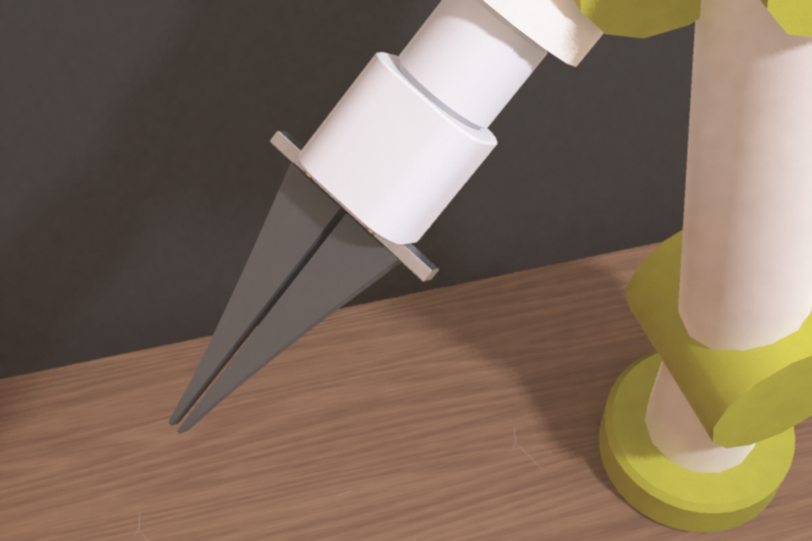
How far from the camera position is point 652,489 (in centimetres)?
80.6

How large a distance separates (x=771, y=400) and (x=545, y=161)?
0.288m

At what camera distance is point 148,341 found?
992mm

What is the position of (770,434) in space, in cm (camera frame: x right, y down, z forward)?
(20.3, 9.2, 75.2)

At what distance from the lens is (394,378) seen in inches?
34.86

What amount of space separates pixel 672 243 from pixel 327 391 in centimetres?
26.2

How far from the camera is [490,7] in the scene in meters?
0.506

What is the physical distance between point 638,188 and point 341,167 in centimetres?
51.1

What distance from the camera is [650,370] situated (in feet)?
2.795

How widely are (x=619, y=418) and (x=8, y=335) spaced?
0.426 meters

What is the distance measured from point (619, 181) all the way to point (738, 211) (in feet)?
1.301

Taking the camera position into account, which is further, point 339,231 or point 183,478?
point 183,478

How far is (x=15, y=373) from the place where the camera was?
98.1 cm

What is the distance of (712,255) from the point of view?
63.2cm

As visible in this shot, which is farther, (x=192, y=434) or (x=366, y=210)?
(x=192, y=434)

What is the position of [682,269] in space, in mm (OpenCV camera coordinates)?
(139, -1, 681)

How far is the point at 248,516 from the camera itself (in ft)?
2.714

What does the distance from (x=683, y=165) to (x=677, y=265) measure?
0.916 ft

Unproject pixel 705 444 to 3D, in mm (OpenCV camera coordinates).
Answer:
(173, 101, 783)

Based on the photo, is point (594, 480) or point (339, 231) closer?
point (339, 231)

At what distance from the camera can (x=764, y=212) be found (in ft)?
1.914
